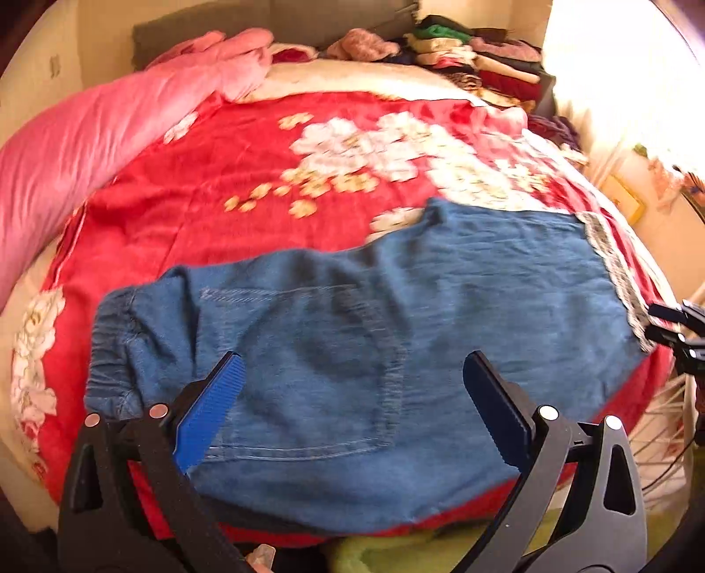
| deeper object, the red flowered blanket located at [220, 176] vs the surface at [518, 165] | the surface at [518, 165] |
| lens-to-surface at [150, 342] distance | 10.3 cm |
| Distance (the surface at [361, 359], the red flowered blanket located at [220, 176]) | 25.3 cm |
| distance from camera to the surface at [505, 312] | 17.9 cm |
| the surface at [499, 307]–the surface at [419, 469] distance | 12.6 cm |
